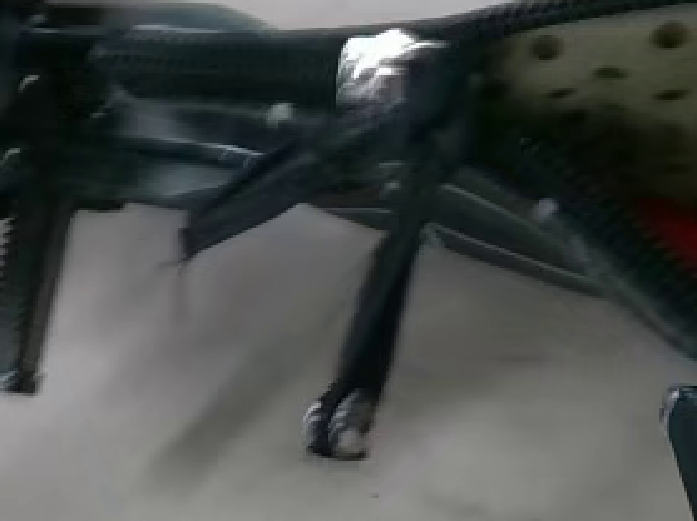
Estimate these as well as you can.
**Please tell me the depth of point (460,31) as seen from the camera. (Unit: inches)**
I'd say 5.1 in.

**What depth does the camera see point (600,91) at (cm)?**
Roughly 13.2 cm from the viewpoint.

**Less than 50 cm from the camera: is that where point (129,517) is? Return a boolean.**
true

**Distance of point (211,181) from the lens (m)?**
The camera is 0.163 m from point (211,181).

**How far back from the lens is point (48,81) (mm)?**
Roughly 168 mm from the viewpoint.

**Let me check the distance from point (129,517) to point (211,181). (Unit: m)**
0.098 m

